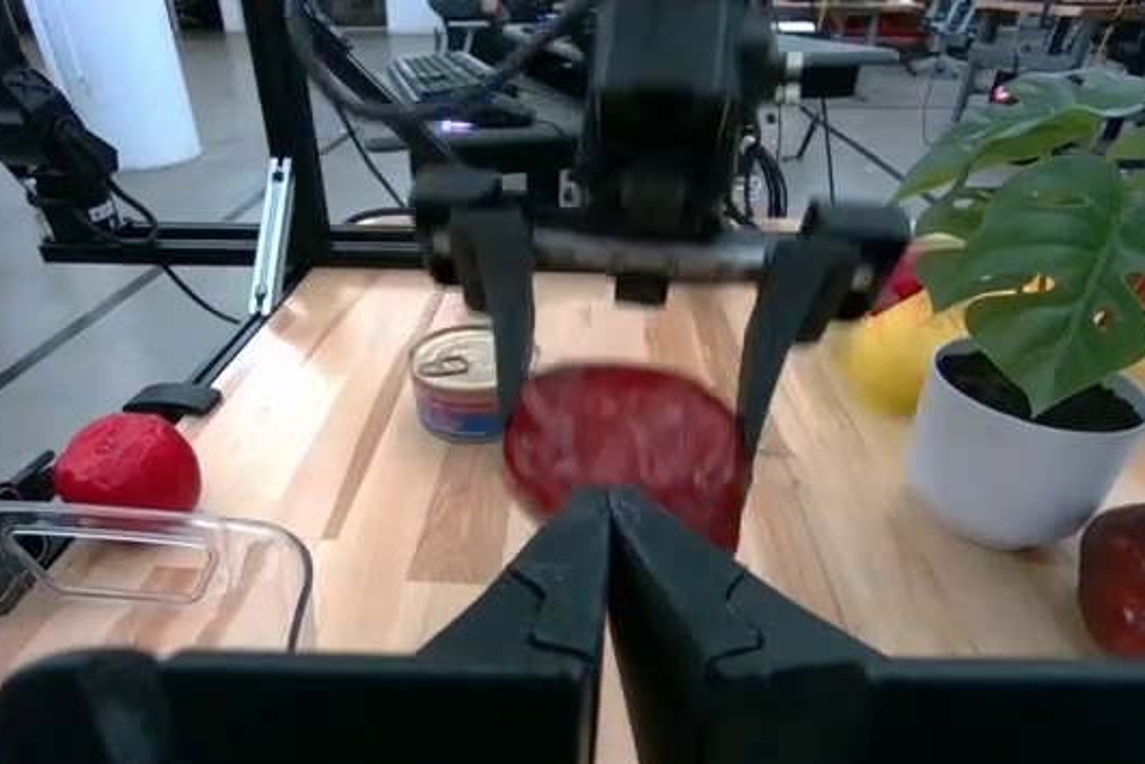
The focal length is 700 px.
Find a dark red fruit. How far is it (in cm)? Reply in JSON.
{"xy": [615, 424], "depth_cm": 22.2}
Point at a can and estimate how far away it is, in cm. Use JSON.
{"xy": [453, 367], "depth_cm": 44.9}
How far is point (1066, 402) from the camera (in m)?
0.324
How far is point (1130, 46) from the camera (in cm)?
393.6
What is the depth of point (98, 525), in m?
0.346
